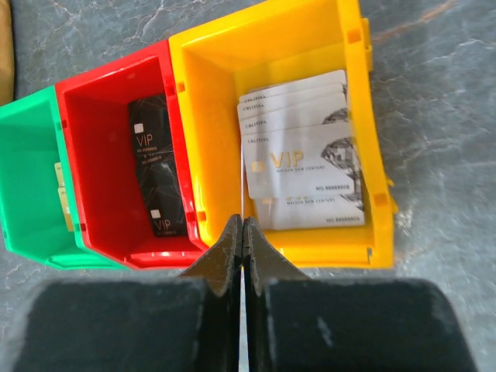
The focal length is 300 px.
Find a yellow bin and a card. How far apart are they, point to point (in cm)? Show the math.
Yellow bin: at (276, 42), depth ≈ 21.8 cm
Card: at (307, 160), depth ≈ 23.9 cm
Difference in the image plane ≈ 8.8 cm
Depth difference = 23.9 - 21.8 = 2.1 cm
Straight-line distance = sqrt(difference in the image plane^2 + depth difference^2) = sqrt(8.8^2 + 2.1^2) = 9.0 cm
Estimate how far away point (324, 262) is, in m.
0.219
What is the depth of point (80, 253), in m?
0.324
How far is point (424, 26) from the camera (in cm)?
21.3
